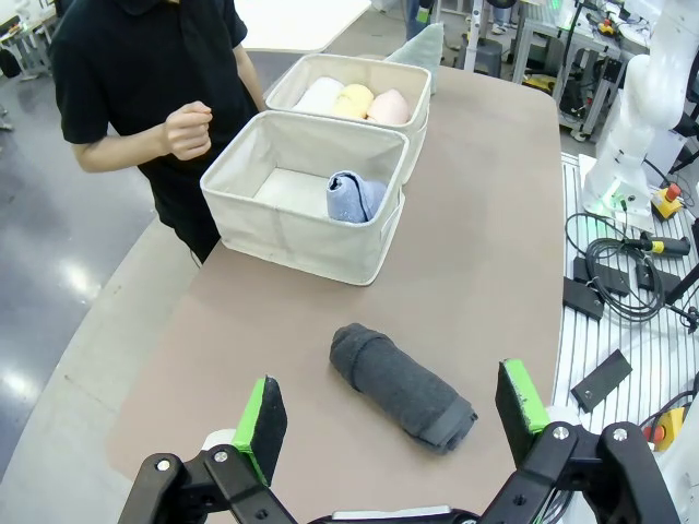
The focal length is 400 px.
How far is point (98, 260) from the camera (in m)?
1.764
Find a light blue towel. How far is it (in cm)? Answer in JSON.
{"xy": [355, 199], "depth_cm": 56.6}
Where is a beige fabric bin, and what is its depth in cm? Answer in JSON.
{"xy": [265, 185], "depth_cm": 74.2}
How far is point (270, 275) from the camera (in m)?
0.631
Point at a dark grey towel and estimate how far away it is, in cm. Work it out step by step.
Location: (411, 393)
Edge pixels: (381, 407), (417, 363)
Apparent size = √((417 − 381)² + (407 − 363)²) = 57 px
True size ≈ 7.0 cm
Distance = focal length × true size / apparent size = 400 × 7.0 / 57 = 49.1 cm
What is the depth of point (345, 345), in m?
0.495
